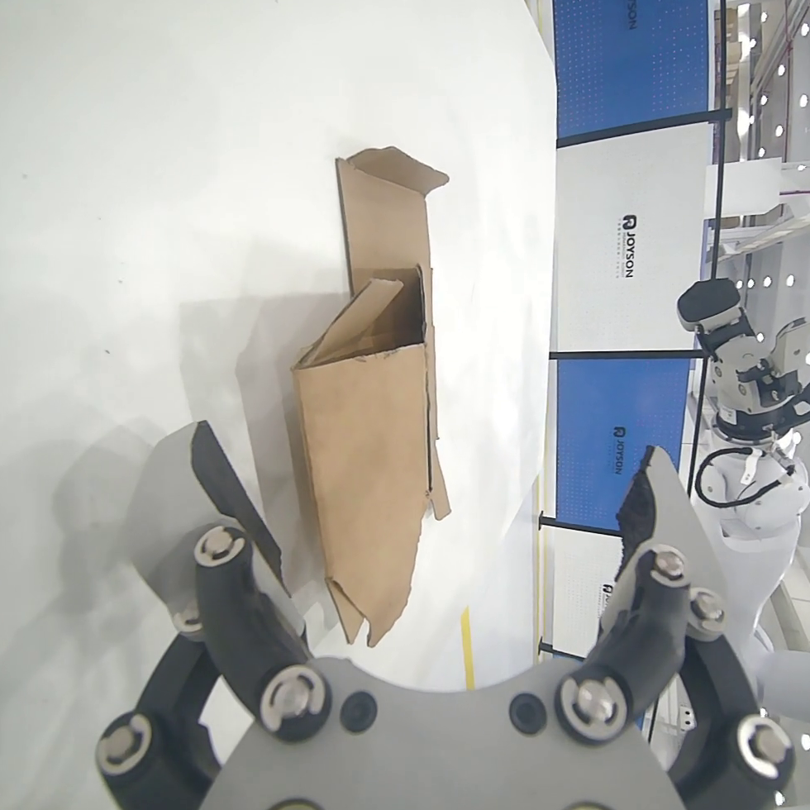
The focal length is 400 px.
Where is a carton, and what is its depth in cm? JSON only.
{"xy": [366, 379], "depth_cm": 15.2}
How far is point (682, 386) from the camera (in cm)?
273.6
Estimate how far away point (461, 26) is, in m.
0.263
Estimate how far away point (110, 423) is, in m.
0.104
